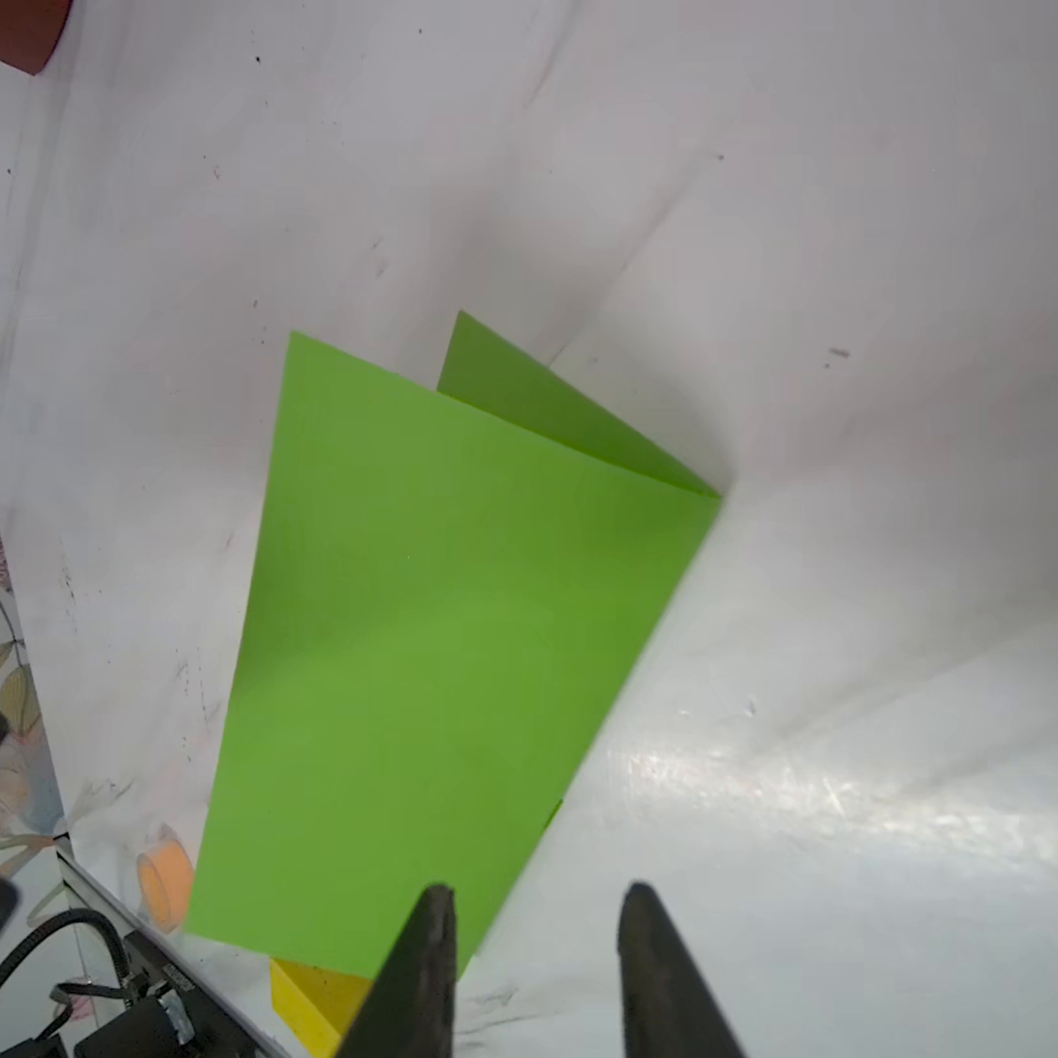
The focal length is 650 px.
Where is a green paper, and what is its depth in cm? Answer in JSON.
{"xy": [479, 539], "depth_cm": 15.1}
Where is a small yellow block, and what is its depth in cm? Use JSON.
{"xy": [317, 1000], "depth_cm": 27.4}
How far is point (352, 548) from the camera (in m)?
0.15
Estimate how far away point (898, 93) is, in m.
0.12
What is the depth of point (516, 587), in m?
0.16
